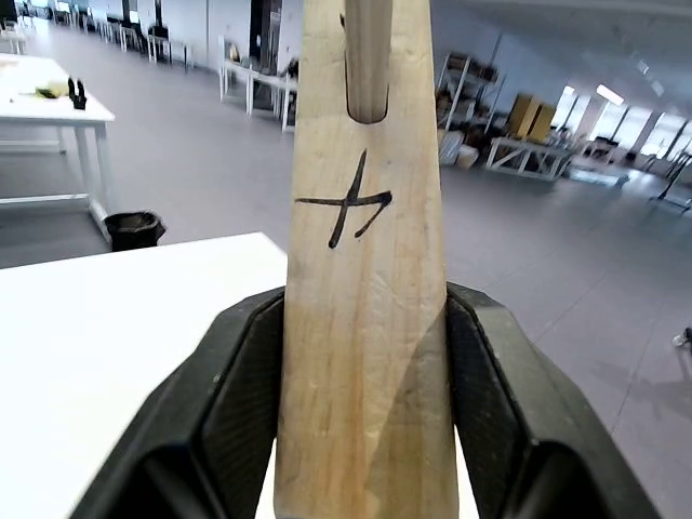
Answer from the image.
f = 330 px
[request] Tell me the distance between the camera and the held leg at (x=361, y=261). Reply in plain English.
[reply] 3.3 inches or so.
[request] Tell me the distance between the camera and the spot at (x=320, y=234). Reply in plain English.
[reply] 3.4 inches or so.
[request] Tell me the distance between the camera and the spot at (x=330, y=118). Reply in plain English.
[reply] 3.6 inches or so.
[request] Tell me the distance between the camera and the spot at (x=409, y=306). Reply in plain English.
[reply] 3.2 inches or so.
